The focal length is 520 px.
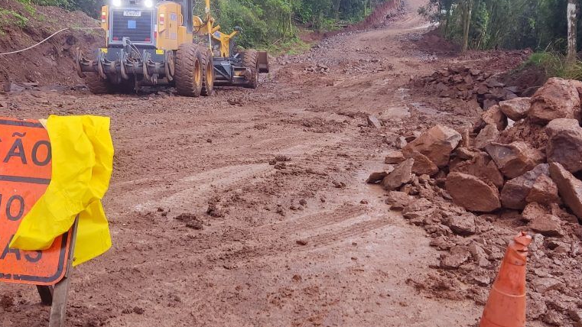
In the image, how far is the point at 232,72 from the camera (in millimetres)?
14839

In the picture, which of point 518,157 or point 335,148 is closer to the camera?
point 518,157

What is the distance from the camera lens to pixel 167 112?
999cm

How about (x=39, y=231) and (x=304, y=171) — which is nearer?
(x=39, y=231)

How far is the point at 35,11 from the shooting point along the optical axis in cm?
1510

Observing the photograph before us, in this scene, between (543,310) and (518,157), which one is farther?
(518,157)

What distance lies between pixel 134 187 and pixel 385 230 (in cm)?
277

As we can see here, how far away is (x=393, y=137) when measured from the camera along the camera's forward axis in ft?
29.0

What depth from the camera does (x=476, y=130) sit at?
720 cm

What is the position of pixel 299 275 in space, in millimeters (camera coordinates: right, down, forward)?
(66, 886, 4051)

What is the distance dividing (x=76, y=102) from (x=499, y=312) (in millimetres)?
9328

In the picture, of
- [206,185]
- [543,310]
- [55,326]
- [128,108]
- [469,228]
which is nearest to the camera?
[55,326]

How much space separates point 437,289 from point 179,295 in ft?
6.42

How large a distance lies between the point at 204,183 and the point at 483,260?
3.14 meters

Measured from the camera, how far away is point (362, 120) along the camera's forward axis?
34.0 feet

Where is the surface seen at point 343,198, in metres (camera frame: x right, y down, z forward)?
(0.58, 0.39, 5.78)

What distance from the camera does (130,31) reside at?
11650mm

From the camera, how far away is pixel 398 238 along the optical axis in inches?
191

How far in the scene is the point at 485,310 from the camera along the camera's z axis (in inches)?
104

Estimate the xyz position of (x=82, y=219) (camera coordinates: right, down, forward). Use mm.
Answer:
(-1070, 289, 2630)

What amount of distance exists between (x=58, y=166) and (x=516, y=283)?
7.66 ft

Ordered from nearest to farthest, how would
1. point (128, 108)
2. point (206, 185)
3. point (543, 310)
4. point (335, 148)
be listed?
1. point (543, 310)
2. point (206, 185)
3. point (335, 148)
4. point (128, 108)

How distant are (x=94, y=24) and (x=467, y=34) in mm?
19493
